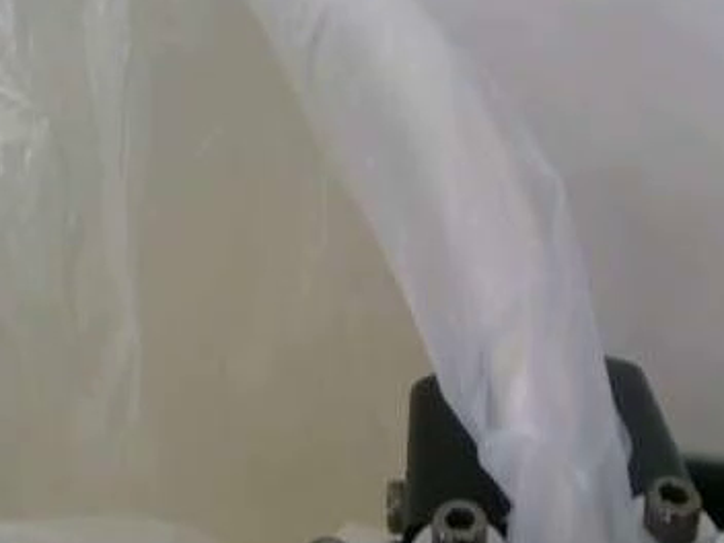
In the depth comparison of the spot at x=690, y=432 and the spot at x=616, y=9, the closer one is the spot at x=616, y=9.
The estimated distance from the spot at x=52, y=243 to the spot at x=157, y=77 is 4.9 centimeters.
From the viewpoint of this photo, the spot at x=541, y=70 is 36.2 centimeters away.
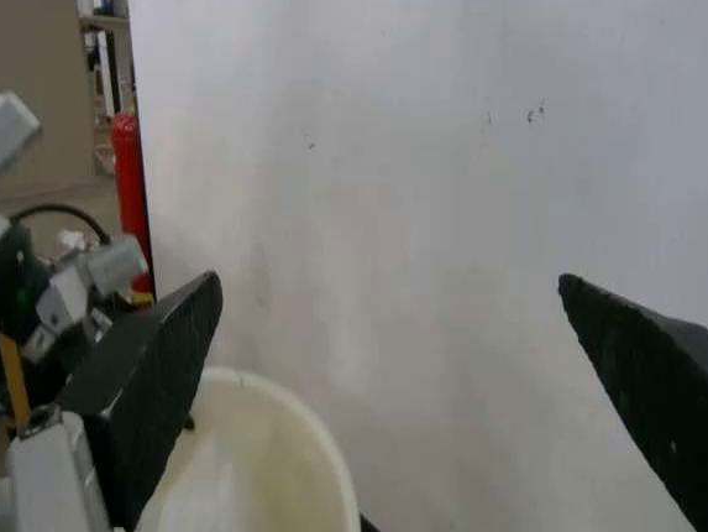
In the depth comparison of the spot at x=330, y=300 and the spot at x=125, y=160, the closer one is the spot at x=330, y=300.
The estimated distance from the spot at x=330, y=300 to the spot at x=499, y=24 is 33.1 centimeters.
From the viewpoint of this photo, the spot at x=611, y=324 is 10.1 centimeters away.
